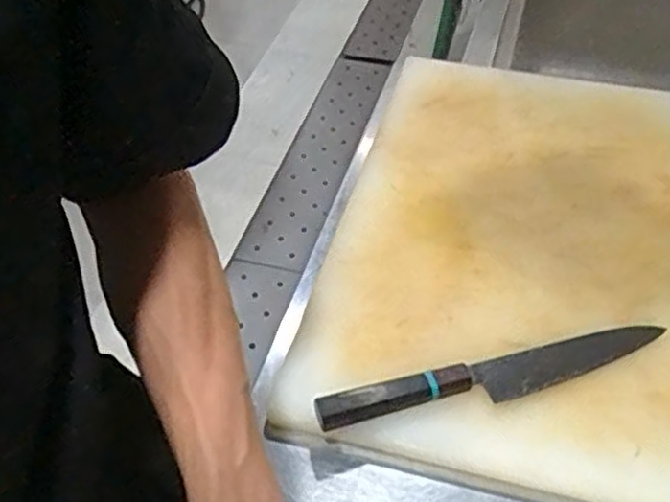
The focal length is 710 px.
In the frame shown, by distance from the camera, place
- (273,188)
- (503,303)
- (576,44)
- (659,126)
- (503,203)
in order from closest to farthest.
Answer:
(503,303) → (503,203) → (659,126) → (576,44) → (273,188)

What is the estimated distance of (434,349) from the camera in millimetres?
645

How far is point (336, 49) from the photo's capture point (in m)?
2.685

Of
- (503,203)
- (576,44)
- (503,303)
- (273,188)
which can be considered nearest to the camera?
(503,303)

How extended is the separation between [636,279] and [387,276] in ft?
0.822

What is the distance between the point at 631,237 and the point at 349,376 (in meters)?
0.351

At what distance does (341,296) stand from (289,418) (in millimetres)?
139

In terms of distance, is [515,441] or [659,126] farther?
[659,126]

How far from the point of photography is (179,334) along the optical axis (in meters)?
0.433

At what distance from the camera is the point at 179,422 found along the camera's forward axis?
1.368 ft

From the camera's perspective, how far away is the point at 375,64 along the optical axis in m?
2.330

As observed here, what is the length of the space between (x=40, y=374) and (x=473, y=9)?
191.6 centimetres

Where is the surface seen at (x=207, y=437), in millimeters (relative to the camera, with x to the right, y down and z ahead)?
(-73, 106, 408)

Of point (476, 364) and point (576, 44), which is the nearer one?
point (476, 364)

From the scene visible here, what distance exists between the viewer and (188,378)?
0.424 metres

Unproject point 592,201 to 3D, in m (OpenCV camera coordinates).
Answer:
(0.290, -0.056, 0.792)

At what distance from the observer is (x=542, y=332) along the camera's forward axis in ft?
2.181

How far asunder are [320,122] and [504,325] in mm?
1615

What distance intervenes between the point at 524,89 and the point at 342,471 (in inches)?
22.79

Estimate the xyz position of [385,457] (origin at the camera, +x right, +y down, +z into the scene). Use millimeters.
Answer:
(43, 176, 603)

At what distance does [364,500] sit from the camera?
1.902 feet

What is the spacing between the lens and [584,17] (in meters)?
1.294
